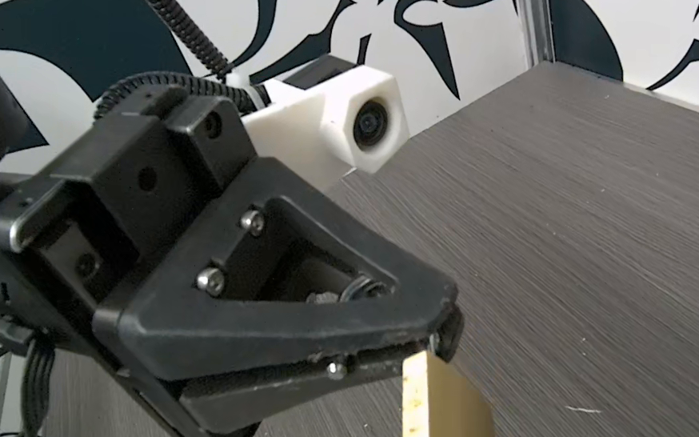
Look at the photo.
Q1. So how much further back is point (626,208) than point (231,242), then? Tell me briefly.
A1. I'd say 12.5 inches.

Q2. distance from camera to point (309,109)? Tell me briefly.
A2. The camera is 8.3 inches from point (309,109).

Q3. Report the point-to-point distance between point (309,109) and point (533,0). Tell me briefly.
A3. They're about 26.7 inches apart.

